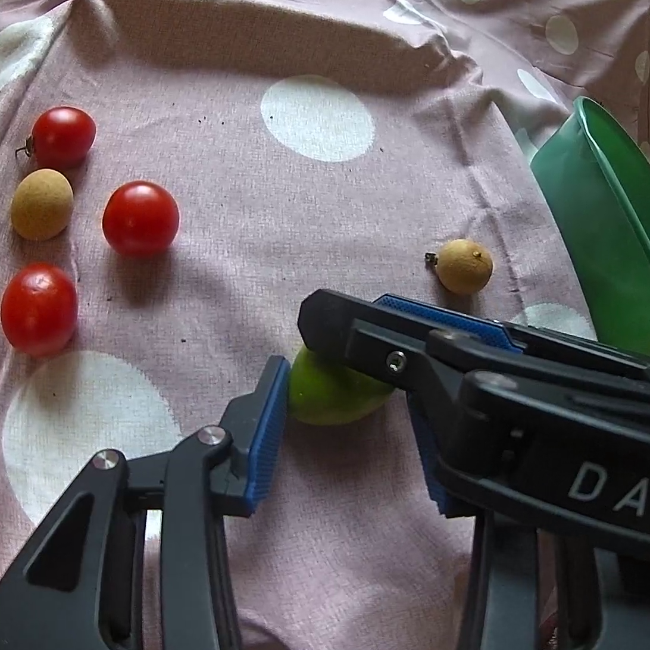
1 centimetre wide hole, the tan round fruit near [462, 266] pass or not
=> nope
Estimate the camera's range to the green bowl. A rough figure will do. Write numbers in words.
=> fifteen centimetres
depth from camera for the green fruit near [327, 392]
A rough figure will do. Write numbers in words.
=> ten centimetres
